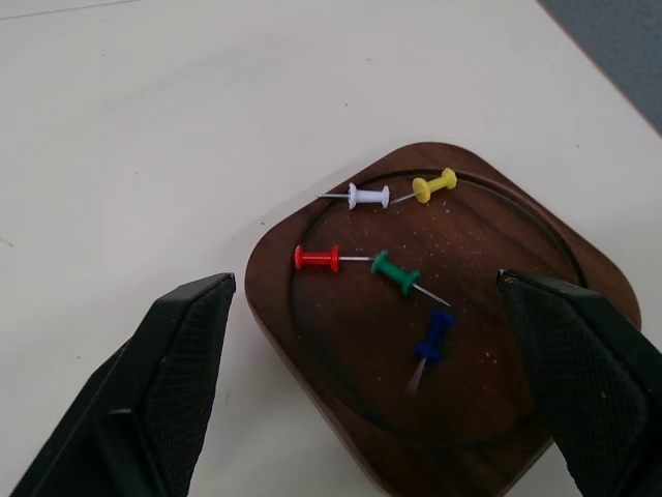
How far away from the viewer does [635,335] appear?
0.066 meters

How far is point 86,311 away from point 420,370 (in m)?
0.105

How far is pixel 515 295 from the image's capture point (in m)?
0.101

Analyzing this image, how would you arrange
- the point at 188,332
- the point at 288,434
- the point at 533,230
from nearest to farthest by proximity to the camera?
1. the point at 188,332
2. the point at 288,434
3. the point at 533,230

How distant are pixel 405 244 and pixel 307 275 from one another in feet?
0.123

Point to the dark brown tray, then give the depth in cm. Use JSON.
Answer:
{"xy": [271, 312], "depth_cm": 12.5}

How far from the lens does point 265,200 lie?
0.523 ft

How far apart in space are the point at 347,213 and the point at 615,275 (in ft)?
0.300

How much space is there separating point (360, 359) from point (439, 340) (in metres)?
0.024

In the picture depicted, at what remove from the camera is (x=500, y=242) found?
0.145m

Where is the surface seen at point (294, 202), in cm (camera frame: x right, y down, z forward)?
(-1.2, -1.9, 16.1)

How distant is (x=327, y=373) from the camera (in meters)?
0.115

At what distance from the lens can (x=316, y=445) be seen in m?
0.110

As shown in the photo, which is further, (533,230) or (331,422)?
(533,230)

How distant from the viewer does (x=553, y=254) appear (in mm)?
140

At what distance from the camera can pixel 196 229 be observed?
0.149 metres

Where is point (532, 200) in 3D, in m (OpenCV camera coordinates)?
(0.078, -0.019, 0.152)

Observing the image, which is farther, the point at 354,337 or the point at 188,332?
the point at 354,337
